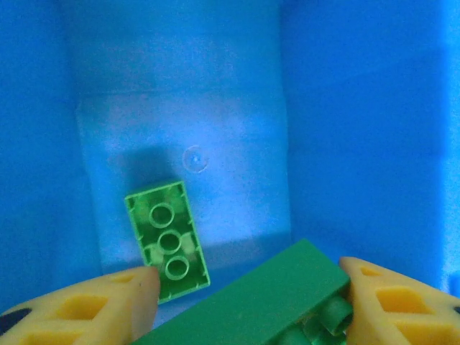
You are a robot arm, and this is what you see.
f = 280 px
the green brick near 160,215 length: 6.2 cm
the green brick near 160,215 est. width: 3.0 cm
